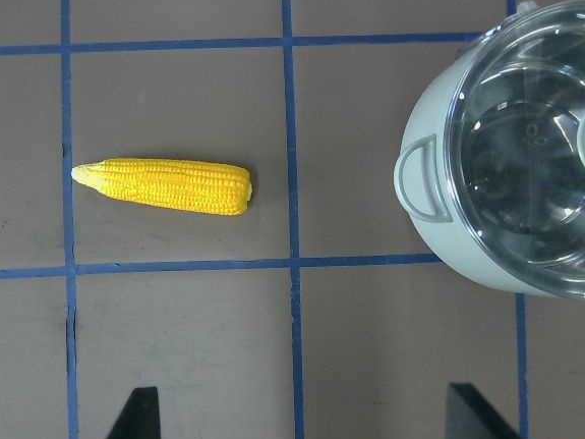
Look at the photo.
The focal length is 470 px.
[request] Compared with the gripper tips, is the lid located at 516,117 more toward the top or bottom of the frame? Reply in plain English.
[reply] The lid located at 516,117 is closer to the top edge than the gripper tips.
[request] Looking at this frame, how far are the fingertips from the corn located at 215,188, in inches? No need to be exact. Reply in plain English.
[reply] Straight-line range from the fingertips to the corn located at 215,188: 12 inches.
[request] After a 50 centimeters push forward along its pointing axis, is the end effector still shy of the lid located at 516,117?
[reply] no
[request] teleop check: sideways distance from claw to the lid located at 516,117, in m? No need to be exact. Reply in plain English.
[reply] In the left-right direction, the lid located at 516,117 is displaced from the claw by 0.23 meters to the right.
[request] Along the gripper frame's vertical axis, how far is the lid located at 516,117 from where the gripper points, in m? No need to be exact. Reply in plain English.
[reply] The up/down move of the end effector in its own frame that lines it up with the lid located at 516,117 is 0.13 meters up.
